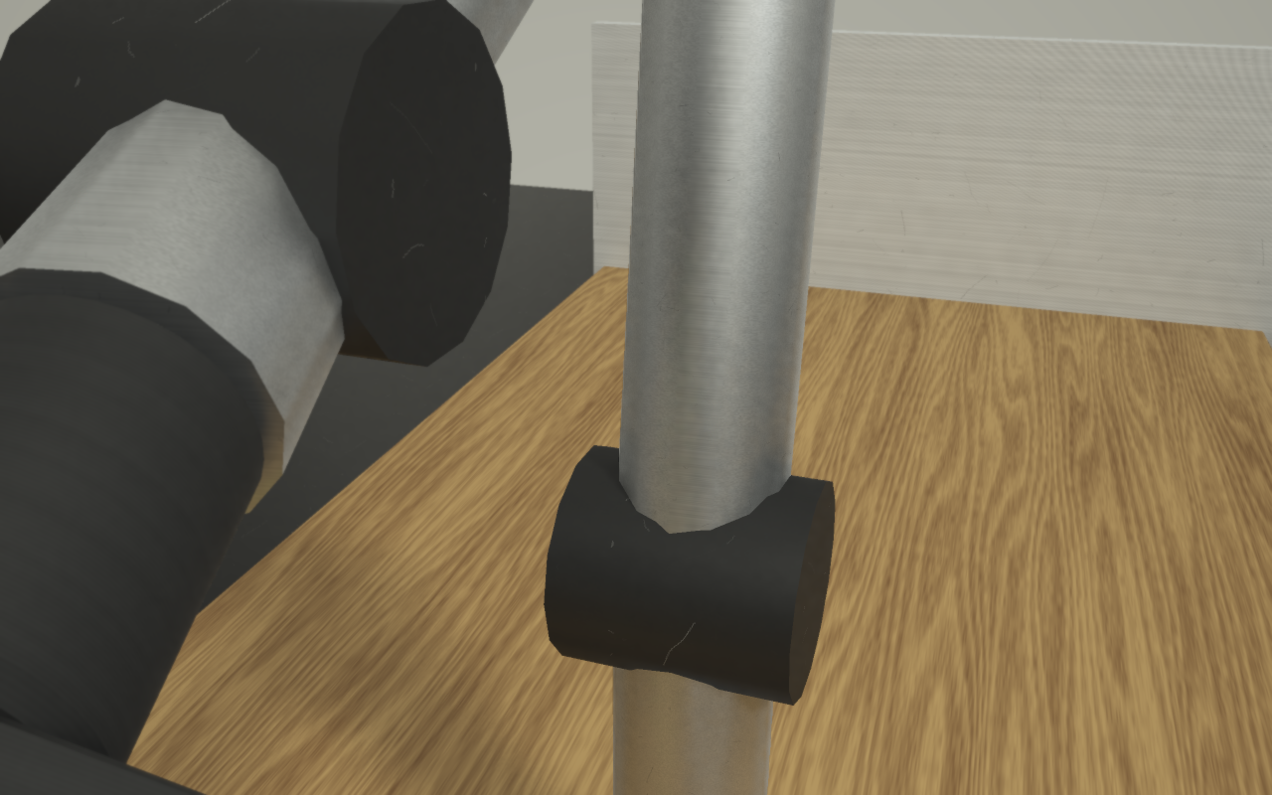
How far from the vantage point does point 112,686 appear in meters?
0.131

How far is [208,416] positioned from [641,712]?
0.224 metres

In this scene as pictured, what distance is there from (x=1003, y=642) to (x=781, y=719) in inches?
5.66

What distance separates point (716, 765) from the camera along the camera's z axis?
35.4cm

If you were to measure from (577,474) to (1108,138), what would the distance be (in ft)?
2.916

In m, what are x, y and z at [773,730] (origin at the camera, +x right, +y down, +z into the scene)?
(0.067, 0.162, 0.566)

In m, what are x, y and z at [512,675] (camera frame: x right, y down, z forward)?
(-0.064, 0.144, 0.605)

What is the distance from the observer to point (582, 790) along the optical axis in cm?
52.8

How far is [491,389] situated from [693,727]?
2.065 feet

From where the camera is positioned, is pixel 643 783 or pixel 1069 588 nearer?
pixel 643 783

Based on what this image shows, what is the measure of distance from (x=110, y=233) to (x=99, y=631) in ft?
0.199

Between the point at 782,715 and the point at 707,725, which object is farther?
the point at 782,715

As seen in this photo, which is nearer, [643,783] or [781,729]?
[643,783]

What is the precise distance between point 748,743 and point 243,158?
9.63 inches

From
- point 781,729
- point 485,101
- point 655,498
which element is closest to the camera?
point 485,101

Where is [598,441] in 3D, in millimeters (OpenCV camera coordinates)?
(-28, 33, 862)

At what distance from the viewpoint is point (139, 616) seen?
0.137m

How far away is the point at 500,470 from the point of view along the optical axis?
819mm

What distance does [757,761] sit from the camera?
14.34 inches

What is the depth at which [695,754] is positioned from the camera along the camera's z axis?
35.1 cm

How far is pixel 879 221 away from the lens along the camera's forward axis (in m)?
1.157

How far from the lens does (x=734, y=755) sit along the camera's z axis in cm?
35.5

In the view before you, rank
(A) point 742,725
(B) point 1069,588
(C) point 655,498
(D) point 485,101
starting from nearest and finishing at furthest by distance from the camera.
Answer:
1. (D) point 485,101
2. (C) point 655,498
3. (A) point 742,725
4. (B) point 1069,588
